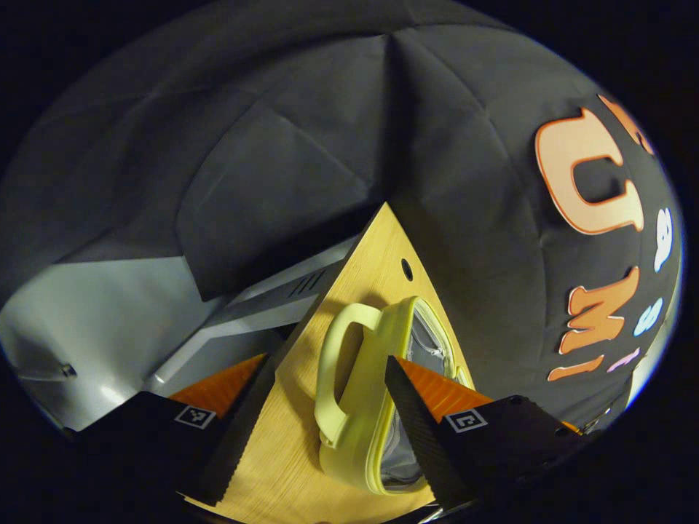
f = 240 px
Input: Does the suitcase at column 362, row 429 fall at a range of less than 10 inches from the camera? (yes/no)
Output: yes
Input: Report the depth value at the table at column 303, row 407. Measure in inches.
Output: 6.3 inches
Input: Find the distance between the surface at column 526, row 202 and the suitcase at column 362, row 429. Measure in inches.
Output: 24.4 inches
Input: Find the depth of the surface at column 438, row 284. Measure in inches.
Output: 27.7 inches
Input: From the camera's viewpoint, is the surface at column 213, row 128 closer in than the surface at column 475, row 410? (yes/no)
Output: no
